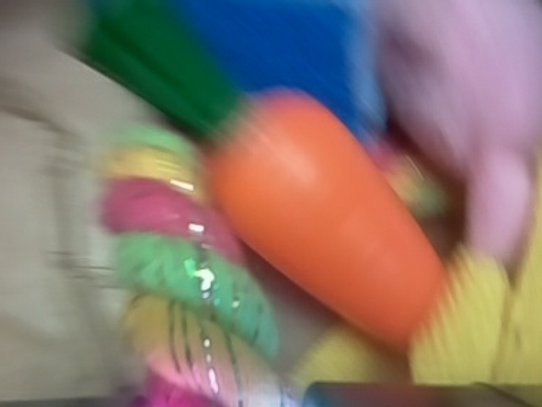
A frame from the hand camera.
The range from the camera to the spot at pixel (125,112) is 11.4 cm.
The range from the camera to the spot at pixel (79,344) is 10.7 cm.
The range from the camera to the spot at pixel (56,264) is 10.8 cm.
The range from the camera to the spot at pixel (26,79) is 11.1 cm.
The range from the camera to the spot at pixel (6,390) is 10.5 cm.
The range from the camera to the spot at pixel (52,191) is 11.0 cm.
